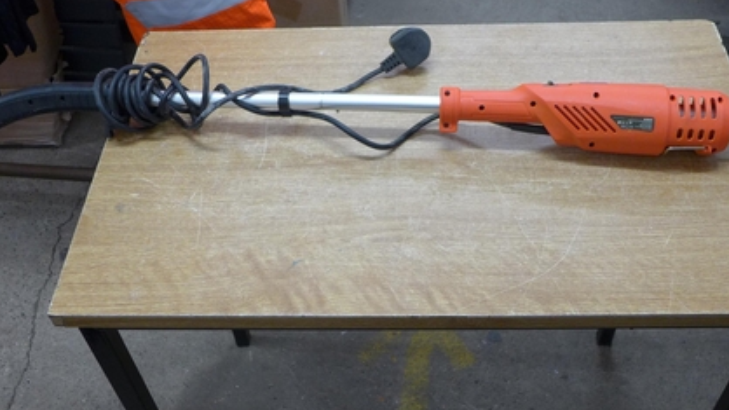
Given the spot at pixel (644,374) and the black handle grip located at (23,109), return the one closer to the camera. The black handle grip located at (23,109).
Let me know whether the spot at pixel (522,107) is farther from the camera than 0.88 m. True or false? True.
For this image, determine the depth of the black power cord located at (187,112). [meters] 1.34 m.
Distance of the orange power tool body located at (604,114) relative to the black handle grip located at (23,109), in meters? 0.64 m.
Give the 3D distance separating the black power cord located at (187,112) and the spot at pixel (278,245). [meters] 0.21 m.
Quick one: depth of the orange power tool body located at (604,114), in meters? 1.25 m.
